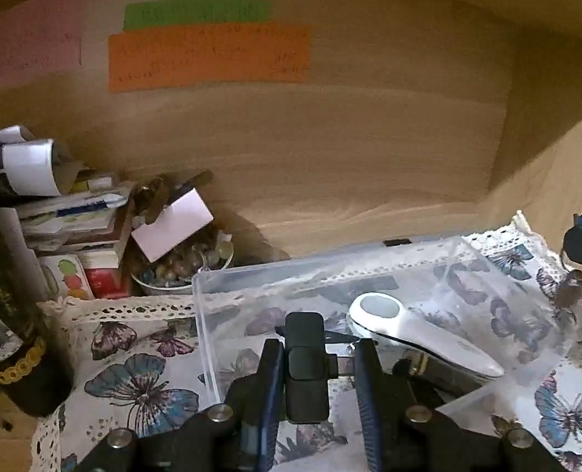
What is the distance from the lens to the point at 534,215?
1.290ft

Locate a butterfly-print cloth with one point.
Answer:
[144, 381]

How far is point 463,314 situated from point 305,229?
21.4cm

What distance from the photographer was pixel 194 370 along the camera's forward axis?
9.84 inches

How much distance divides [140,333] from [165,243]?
83mm

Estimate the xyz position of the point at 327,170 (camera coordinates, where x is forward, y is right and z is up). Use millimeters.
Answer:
(393, 42, 77)

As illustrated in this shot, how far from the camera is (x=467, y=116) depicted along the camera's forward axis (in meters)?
0.41

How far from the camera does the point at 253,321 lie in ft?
1.00

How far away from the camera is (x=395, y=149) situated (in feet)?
1.33

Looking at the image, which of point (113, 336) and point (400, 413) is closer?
point (400, 413)

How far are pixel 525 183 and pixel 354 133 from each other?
26.9cm

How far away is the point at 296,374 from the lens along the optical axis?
0.11 m

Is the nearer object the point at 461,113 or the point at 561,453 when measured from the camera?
the point at 561,453

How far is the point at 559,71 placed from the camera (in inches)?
11.99

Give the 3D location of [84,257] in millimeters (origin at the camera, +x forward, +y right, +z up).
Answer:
(237, -167, -14)

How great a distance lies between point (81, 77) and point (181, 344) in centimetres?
27.4

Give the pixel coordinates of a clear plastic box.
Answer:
[231,288]

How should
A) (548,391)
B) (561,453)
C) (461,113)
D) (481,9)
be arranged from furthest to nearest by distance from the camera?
(461,113), (481,9), (548,391), (561,453)

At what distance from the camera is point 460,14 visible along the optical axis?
32.4 cm
